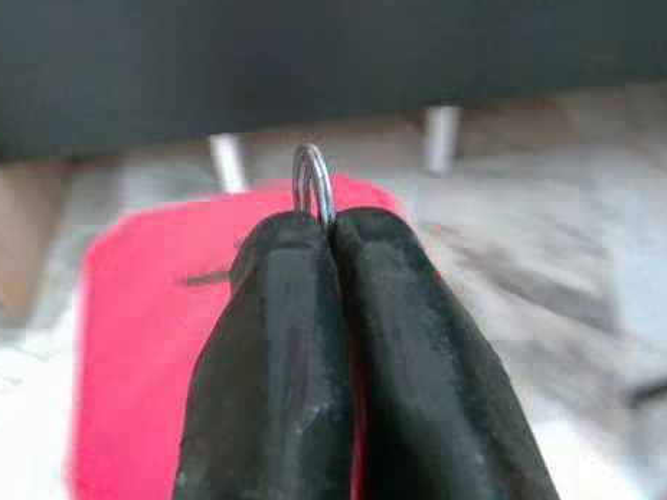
Input: which is nearer, pixel (319, 281) or pixel (548, 384)
Output: Pixel (319, 281)
Input: For pixel (427, 164) and pixel (376, 309), whose distance to the camera is larger?
Output: Pixel (427, 164)
Input: What depth would a depth sensor at the camera report for pixel (146, 71)? (Unit: mm) No need to be exact. Write numbers in words.
Output: Eight hundred twenty-eight millimetres
Input: What's the camera's distance to pixel (543, 479)? (Unit: mm) No need to be exact. Write numbers in words.
Output: Sixty-seven millimetres
